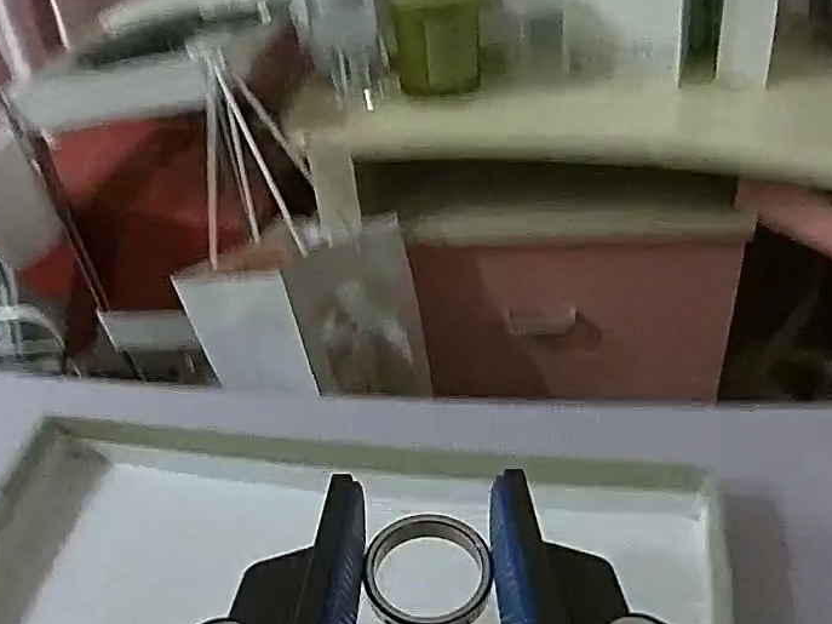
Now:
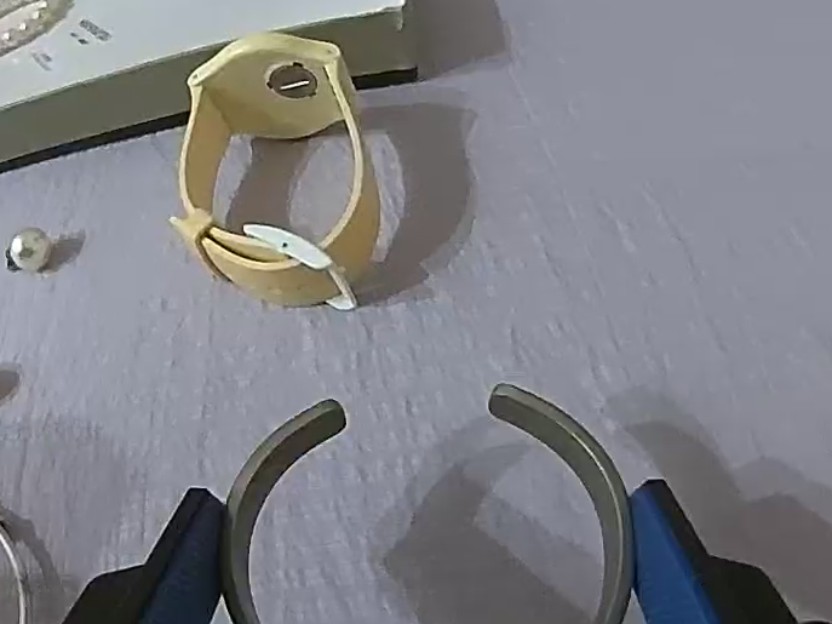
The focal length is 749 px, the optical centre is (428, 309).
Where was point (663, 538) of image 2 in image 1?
on the gripper
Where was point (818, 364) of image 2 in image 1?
out of view
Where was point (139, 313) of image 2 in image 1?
out of view
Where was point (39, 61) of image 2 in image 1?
out of view
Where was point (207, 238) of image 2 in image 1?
out of view
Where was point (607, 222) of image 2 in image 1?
out of view
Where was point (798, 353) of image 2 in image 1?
out of view
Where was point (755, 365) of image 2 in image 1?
out of view
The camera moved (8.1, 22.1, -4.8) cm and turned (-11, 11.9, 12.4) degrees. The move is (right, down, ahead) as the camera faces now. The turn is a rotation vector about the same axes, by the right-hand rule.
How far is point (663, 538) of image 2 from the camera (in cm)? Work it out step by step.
Match in image 1: it moves with the camera, so can't triangulate
Depth ≈ 9.5 cm
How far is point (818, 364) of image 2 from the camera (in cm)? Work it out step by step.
Match in image 1: out of view, so can't triangulate
Depth ≈ 15.8 cm
